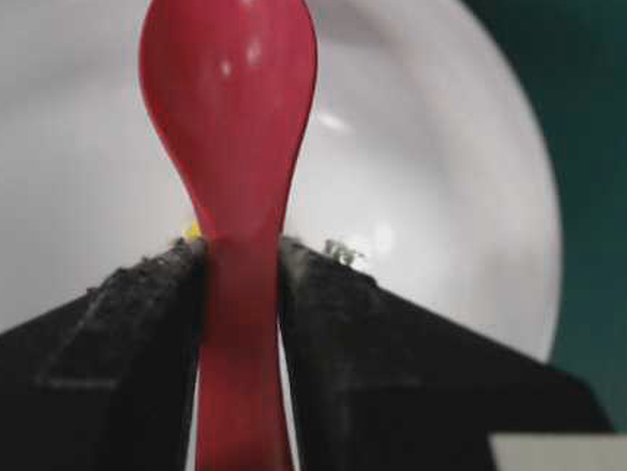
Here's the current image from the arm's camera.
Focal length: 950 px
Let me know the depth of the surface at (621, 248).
244 mm
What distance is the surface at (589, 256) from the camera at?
245 mm
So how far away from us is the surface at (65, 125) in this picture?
233 mm
